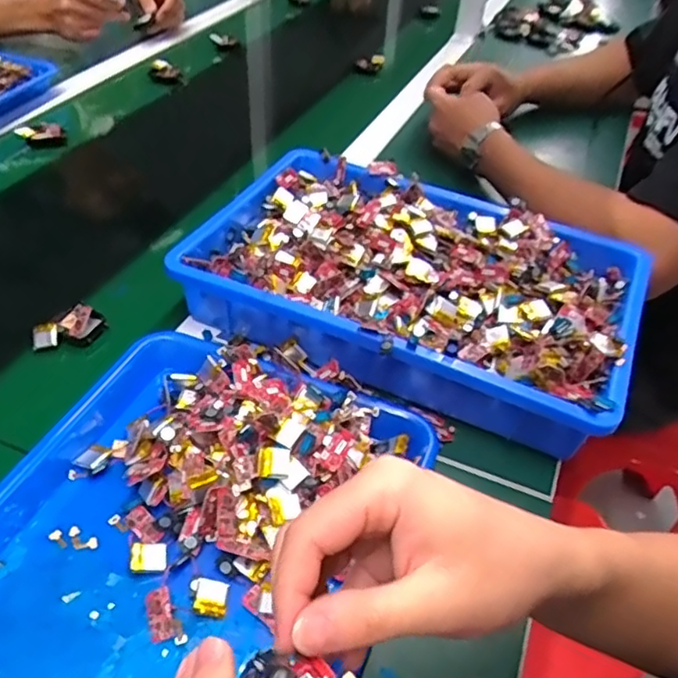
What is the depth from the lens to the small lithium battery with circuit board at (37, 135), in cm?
76.3
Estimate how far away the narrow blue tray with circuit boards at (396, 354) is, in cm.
55.3
